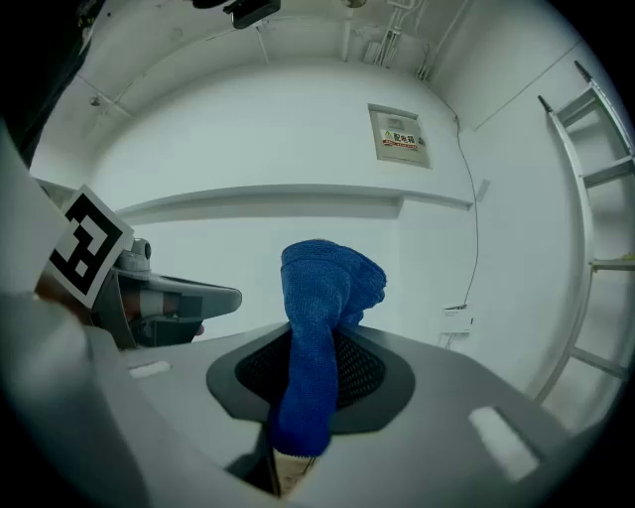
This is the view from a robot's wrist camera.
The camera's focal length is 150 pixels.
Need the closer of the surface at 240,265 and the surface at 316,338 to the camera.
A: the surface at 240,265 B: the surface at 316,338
B
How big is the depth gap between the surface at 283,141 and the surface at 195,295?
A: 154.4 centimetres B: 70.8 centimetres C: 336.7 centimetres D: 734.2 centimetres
B
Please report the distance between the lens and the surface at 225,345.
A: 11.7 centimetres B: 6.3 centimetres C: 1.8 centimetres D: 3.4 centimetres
B
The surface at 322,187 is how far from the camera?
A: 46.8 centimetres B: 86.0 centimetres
B
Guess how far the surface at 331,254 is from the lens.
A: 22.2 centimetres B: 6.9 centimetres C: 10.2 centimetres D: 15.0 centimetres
C
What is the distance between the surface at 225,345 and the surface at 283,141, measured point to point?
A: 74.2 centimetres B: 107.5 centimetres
B
